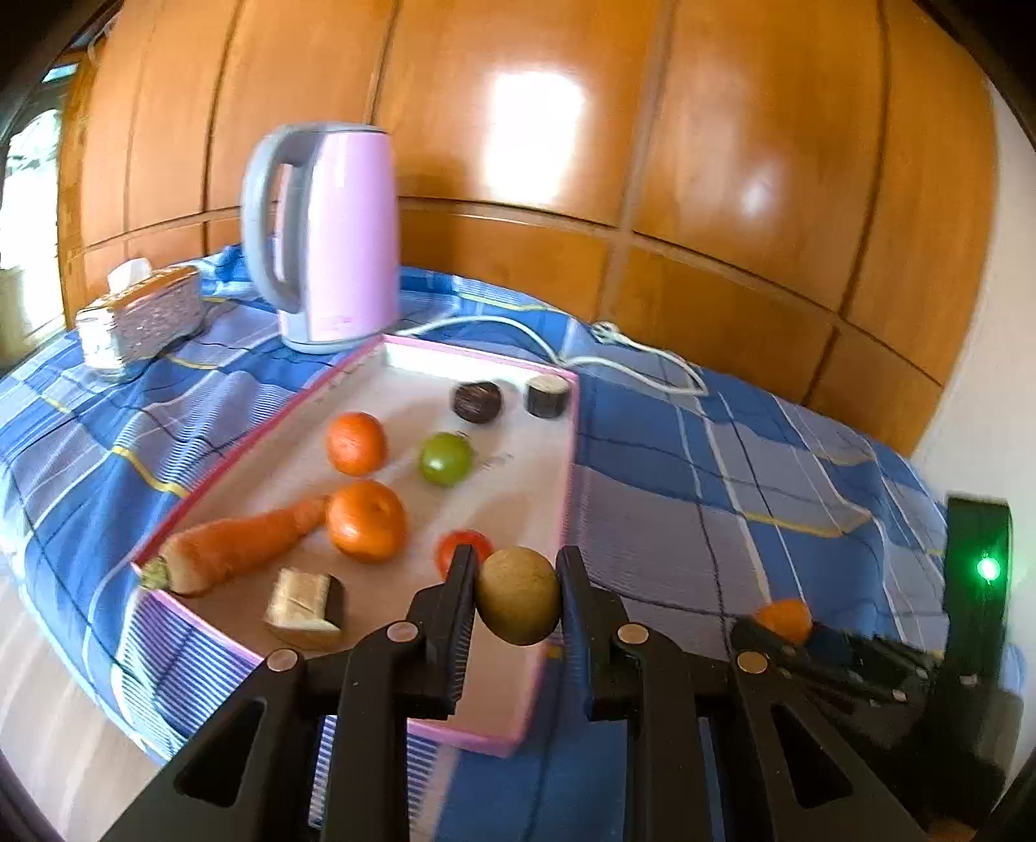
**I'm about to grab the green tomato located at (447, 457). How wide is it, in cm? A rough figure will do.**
3 centimeters

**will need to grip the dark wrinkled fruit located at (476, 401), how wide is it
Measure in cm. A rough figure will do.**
4 centimeters

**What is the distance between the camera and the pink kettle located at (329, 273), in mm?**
328 millimeters

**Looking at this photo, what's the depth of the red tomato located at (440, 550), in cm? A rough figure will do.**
18 centimeters

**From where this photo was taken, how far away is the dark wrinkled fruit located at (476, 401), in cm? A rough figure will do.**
29 centimeters

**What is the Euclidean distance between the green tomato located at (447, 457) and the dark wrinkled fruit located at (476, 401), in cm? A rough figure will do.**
8 centimeters

